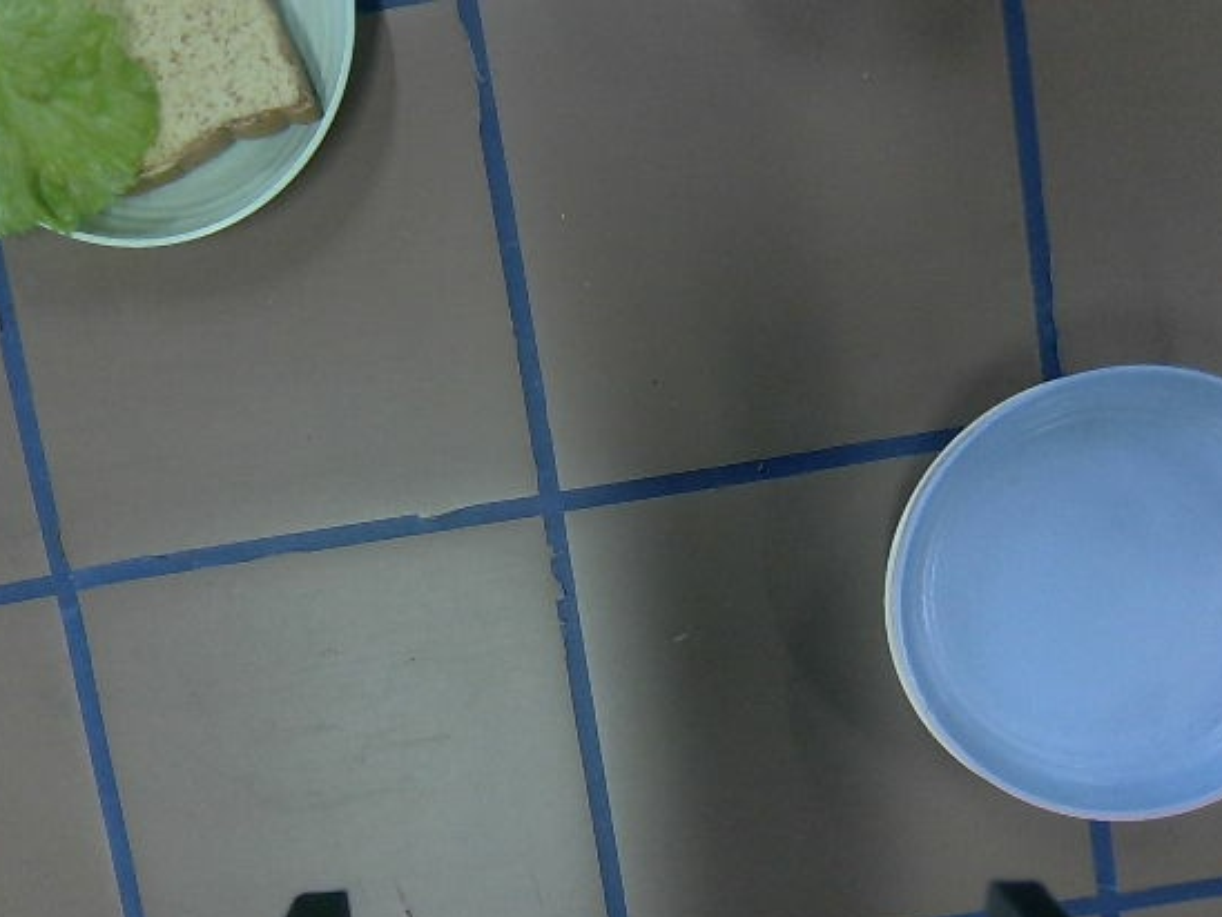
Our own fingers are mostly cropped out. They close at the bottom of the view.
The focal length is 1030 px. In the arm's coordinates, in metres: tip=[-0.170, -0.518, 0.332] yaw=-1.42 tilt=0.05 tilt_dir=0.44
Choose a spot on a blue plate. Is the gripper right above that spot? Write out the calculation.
Blue plate: at (1089, 567)
Spot straight below the gripper: (624, 613)
Gap right in the picture ~ 0.219 m
Gap up in the picture ~ 0.018 m
Picture right, in the arm's axes = (cos(yaw), sin(yaw)) = (cos(-1.42), sin(-1.42)) = (0.150, -0.989)
Picture up, in the arm's axes = (-sin(yaw), cos(yaw)) = (0.989, 0.150)
Move = gap right * picture right + gap up * picture up = 0.219 * (0.150, -0.989) + 0.018 * (0.989, 0.150) = (0.051, -0.214) m
Goal = tip + move = (-0.170, -0.518) + (0.051, -0.214) = (-0.119, -0.732) m
Length of the move = sqrt(0.051**2 + (-0.214)**2) = 0.220 m
Lined up (within 0.02 m)? 0.220 >= 0.02, so no
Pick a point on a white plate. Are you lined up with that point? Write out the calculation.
White plate: at (250, 172)
Spot straight below the gripper: (624, 613)
Gap right in the picture ~ -0.168 m
Gap up in the picture ~ 0.210 m
Picture right, in the arm's axes = (cos(yaw), sin(yaw)) = (cos(-1.42), sin(-1.42)) = (0.150, -0.989)
Picture up, in the arm's axes = (-sin(yaw), cos(yaw)) = (0.989, 0.150)
Move = gap right * picture right + gap up * picture up = -0.168 * (0.150, -0.989) + 0.210 * (0.989, 0.150) = (0.182, 0.198) m
Goal = tip + move = (-0.170, -0.518) + (0.182, 0.198) = (0.012, -0.320) m
Length of the move = sqrt(0.182**2 + 0.198**2) = 0.269 m
Lined up (within 0.02 m)? 0.269 >= 0.02, so no
